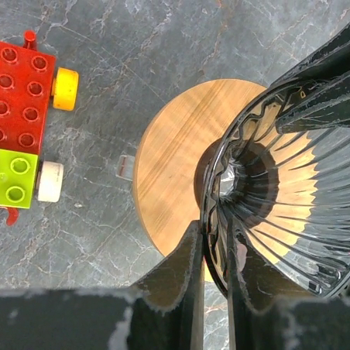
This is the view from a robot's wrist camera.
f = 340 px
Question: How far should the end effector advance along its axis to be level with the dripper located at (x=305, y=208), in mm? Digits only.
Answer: 33

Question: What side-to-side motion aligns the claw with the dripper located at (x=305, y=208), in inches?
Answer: right: 2.0

